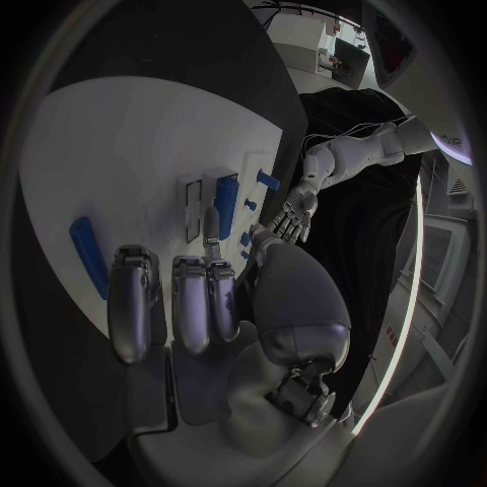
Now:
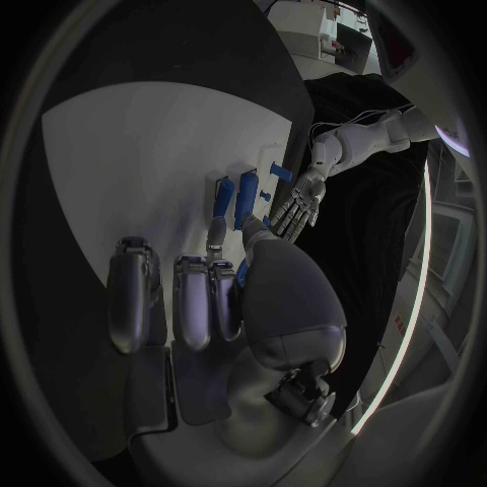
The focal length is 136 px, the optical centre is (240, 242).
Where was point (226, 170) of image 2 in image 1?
[202, 174]
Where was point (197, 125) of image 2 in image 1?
[168, 122]
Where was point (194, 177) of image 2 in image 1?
[164, 178]
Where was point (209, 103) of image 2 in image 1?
[183, 100]
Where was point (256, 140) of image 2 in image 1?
[240, 144]
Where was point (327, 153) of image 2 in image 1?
[319, 166]
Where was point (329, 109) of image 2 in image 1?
[323, 123]
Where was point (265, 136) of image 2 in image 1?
[251, 141]
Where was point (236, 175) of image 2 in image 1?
[212, 179]
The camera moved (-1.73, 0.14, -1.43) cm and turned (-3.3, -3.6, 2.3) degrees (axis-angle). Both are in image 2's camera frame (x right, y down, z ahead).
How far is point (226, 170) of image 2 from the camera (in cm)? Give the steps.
Match in image 1: (202, 174)
Lens distortion: too large to triangulate
Estimated depth ~ 14.9 cm
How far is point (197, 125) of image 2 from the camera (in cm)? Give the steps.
Match in image 1: (168, 122)
Lens distortion: too large to triangulate
Estimated depth ~ 9.2 cm
